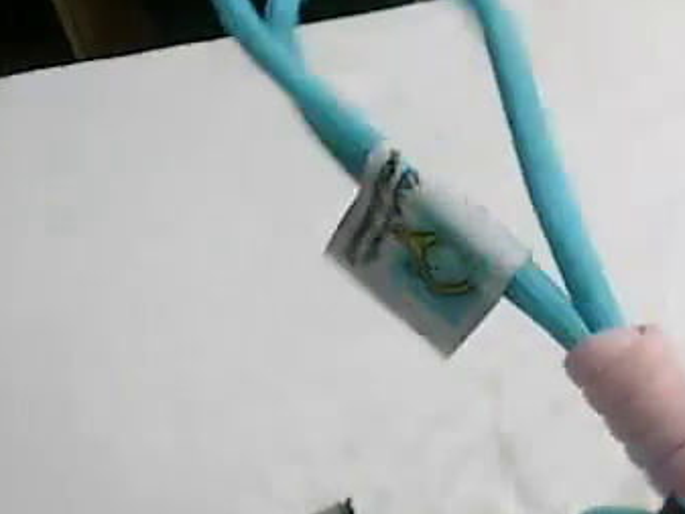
distance from camera to point (419, 63) ... 53.2 centimetres
point (409, 124)-point (80, 7) closer to camera ... point (409, 124)
range to point (588, 216) ... 45.2 centimetres
